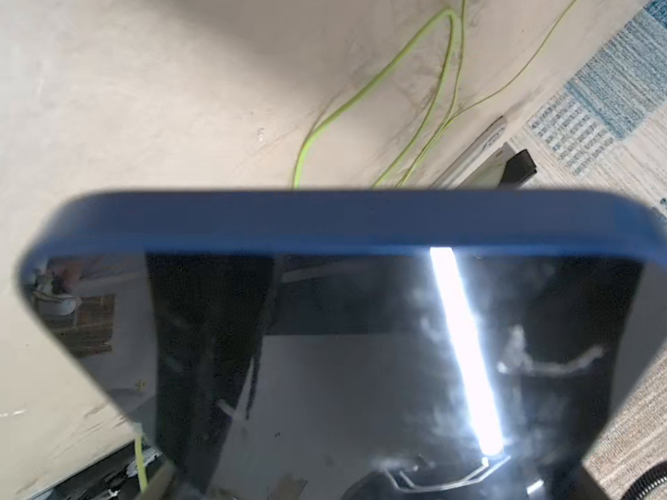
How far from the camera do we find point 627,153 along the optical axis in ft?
1.802

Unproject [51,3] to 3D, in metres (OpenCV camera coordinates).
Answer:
(-0.055, -0.046, 0.097)

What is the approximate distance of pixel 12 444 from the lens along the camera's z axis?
0.263 meters

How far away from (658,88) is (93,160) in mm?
635

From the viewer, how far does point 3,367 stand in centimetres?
19.7

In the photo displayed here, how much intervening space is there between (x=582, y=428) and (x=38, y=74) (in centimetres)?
12.4

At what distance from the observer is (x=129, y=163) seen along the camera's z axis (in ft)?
0.490

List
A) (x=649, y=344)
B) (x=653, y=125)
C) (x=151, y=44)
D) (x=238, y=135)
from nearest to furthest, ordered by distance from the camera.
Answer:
(x=649, y=344), (x=151, y=44), (x=238, y=135), (x=653, y=125)

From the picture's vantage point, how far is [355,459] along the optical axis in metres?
0.083

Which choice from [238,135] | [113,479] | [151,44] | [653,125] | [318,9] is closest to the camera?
[151,44]

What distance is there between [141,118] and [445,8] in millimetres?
136

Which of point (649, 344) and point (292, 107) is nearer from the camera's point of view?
point (649, 344)

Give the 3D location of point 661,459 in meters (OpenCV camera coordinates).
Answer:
(0.414, 0.248, 0.558)

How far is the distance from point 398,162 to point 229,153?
0.570 ft

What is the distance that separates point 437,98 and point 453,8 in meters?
0.077

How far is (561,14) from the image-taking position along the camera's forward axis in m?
0.314

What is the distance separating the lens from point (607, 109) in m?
0.555

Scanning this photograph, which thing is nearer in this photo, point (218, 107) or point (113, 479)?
point (218, 107)

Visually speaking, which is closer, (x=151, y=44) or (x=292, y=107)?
(x=151, y=44)

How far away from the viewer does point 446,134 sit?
0.358 meters

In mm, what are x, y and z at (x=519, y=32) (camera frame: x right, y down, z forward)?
(122, -134, 283)

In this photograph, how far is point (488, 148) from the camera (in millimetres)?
474

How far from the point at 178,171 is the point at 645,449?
25.85 inches
